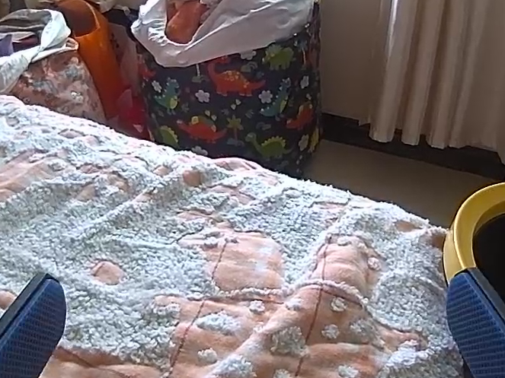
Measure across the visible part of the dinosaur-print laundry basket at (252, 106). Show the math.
Actual span ≈ 50.7 cm
Opposite edges: (142, 89), (319, 88)
Span in the image = √((319 − 142)² + (89 − 88)²) = 177 px
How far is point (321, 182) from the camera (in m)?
1.395
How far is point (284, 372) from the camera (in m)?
0.233
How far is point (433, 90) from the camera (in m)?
1.316
